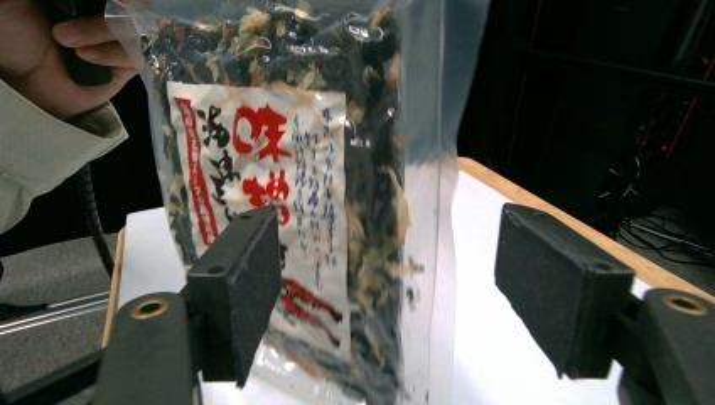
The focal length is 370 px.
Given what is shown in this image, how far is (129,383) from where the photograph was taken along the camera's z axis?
46 mm

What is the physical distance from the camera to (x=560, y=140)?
145.2 centimetres

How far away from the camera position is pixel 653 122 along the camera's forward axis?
1582 millimetres

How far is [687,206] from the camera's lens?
154.8 centimetres

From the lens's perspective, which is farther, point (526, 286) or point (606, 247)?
point (606, 247)

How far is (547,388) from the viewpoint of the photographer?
0.28 m

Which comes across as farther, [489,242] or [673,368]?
[489,242]

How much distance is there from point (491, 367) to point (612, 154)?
1.43 m

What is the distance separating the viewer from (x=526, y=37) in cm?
130.5

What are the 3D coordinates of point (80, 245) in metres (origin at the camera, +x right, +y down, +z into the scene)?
(-1.145, 0.180, 1.504)

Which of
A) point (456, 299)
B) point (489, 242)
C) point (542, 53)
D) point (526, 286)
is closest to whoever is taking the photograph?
point (526, 286)

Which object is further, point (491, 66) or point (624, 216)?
point (624, 216)

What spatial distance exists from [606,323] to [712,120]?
1963mm

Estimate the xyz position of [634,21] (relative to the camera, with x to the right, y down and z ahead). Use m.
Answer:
(0.889, -0.579, 1.164)

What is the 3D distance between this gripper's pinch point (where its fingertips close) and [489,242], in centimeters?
36.9

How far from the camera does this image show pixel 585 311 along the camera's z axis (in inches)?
2.73

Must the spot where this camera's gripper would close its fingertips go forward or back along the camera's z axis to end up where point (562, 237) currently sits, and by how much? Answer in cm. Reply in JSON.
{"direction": "back", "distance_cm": 3.1}

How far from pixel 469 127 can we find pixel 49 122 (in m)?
1.46

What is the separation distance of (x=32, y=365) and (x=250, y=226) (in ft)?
4.71

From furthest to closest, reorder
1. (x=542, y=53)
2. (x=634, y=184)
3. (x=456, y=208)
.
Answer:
1. (x=634, y=184)
2. (x=542, y=53)
3. (x=456, y=208)

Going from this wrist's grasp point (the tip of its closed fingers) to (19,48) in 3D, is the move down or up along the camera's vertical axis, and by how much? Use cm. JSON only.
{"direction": "up", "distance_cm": 10.5}

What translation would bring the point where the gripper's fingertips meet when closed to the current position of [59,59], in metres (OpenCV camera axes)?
(-0.213, -0.104, 0.137)

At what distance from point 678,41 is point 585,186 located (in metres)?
0.72

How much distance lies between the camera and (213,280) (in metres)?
0.07

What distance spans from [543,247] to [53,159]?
349 millimetres

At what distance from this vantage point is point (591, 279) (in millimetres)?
68

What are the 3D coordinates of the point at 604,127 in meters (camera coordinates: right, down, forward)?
(0.928, -0.280, 1.364)
